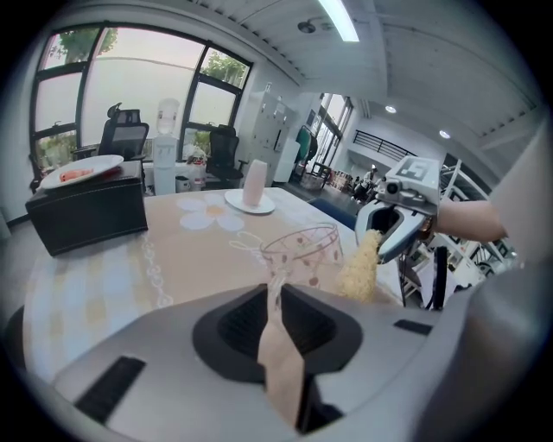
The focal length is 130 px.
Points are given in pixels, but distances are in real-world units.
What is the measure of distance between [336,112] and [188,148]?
4.705 m

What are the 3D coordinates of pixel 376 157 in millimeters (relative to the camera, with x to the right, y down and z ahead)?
(3762, -2319, 3797)

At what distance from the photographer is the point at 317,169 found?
366.3 cm

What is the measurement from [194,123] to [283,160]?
1.855m

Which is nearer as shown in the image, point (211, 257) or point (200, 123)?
point (211, 257)

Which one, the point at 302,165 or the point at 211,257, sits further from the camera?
the point at 302,165

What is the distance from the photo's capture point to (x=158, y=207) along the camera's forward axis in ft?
0.779

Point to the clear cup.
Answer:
[303, 252]

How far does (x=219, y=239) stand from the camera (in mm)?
228

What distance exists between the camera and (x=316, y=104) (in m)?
2.746

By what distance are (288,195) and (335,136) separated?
5003 millimetres

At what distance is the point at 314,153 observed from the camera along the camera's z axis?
3.220m

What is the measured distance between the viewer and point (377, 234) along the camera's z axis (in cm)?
12.7

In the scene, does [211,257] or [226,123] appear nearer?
[211,257]

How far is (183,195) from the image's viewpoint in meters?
0.312

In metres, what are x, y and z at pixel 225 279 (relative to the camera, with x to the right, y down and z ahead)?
(-0.068, 0.083, 0.168)

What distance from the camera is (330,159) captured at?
14.364 ft

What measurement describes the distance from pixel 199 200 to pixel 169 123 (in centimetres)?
183.1
